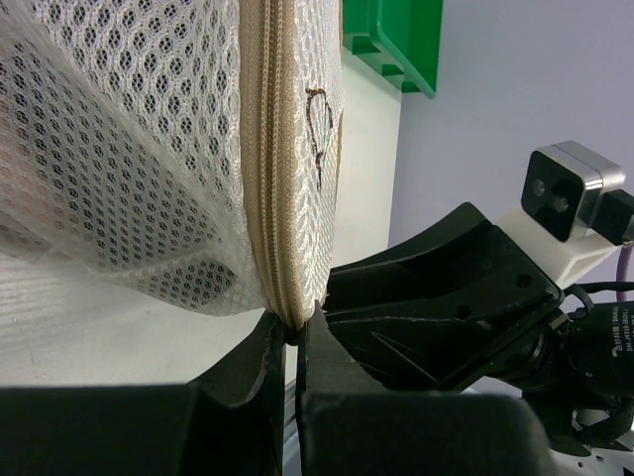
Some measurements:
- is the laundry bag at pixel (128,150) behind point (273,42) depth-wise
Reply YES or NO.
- YES
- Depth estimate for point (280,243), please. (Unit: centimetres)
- Roughly 10.7 centimetres
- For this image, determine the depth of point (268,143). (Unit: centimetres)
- Roughly 9.5 centimetres
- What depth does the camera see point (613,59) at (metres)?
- Roughly 0.637 metres
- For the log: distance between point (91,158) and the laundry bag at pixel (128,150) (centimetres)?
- Roughly 1.6 centimetres
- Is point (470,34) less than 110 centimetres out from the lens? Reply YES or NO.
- YES
